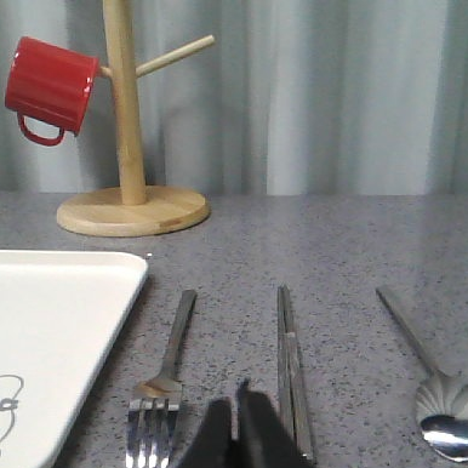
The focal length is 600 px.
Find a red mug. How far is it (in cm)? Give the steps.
Location: (52, 78)
Opposite edges: (8, 82), (87, 106)
Apparent span = √((87 − 8)² + (106 − 82)²) = 83 px
True span ≈ 6.7 cm
Depth = focal length × true span ÷ apparent span = 600 × 6.7 ÷ 83 = 48.4 cm
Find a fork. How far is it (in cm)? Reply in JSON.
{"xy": [154, 405], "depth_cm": 27.3}
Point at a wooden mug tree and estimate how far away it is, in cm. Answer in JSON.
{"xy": [136, 209], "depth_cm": 57.6}
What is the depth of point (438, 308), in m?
0.395
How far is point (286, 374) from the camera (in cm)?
31.9
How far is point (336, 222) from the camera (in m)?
0.570
